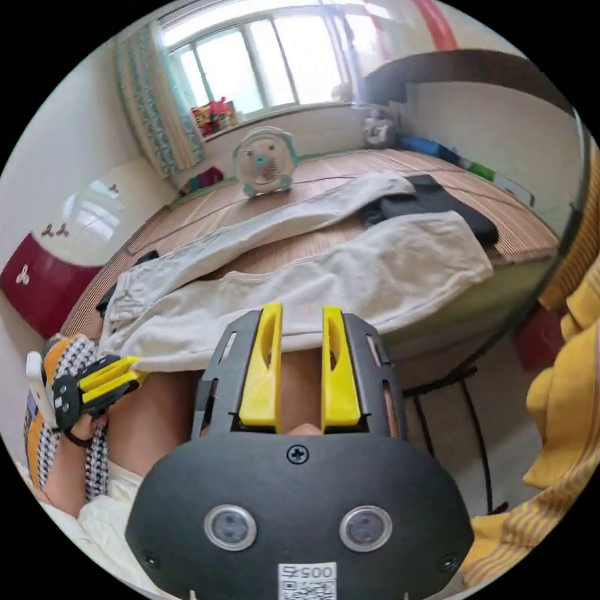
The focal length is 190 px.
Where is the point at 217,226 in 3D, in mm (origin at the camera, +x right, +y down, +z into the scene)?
(-312, -281, 651)

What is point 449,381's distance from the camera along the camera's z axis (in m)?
0.52

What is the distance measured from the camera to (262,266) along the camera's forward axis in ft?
1.38

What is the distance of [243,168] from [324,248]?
63.2cm

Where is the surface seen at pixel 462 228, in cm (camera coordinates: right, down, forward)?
(33.8, -15.6, 28.9)

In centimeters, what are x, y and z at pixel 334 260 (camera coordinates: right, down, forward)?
(6.5, -7.6, 35.1)

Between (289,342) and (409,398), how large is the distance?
0.64 m

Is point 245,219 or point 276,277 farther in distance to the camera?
point 245,219

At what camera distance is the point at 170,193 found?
1.39m

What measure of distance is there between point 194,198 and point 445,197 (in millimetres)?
1674

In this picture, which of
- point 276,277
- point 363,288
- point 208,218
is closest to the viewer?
point 363,288

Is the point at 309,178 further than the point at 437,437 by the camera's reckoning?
Yes

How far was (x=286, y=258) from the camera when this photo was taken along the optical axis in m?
0.41

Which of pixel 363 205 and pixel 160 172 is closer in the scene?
pixel 363 205

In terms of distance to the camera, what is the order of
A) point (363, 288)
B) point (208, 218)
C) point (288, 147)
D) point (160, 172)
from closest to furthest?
point (363, 288) → point (288, 147) → point (208, 218) → point (160, 172)

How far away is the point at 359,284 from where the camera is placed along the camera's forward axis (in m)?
0.29

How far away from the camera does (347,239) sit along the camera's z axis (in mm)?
408

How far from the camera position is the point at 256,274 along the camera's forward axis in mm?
385

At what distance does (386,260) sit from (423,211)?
206 mm

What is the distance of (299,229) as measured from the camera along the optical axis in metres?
0.46

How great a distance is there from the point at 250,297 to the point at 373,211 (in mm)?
346

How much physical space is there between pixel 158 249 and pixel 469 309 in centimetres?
117.8

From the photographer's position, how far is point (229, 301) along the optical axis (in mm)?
367
